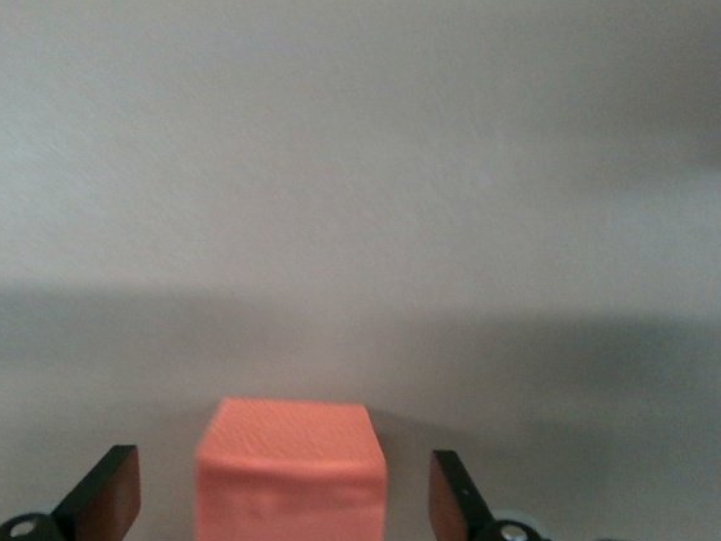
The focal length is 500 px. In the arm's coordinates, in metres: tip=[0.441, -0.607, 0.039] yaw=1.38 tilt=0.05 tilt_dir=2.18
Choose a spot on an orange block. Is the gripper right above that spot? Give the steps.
Orange block: at (289, 494)
Where the gripper would land: (285, 474)
Offset right in the image ≈ 0.001 m
Offset up in the image ≈ 0.000 m
Image right, in the arm's axes = (cos(yaw), sin(yaw)) = (cos(1.38), sin(1.38)) = (0.190, 0.982)
Image up, in the arm's axes = (-sin(yaw), cos(yaw)) = (-0.982, 0.190)
Move = offset right × image right + offset up × image up = 0.001 × (0.190, 0.982) + 0.000 × (-0.982, 0.190) = (0.000, 0.001) m
New position = tip + move = (0.441, -0.607) + (0.000, 0.001) = (0.441, -0.606) m
Distance to move = √(0.000² + 0.001²) = 0.001 m
Lined up (within 0.02 m)? 0.001 < 0.02, so yes
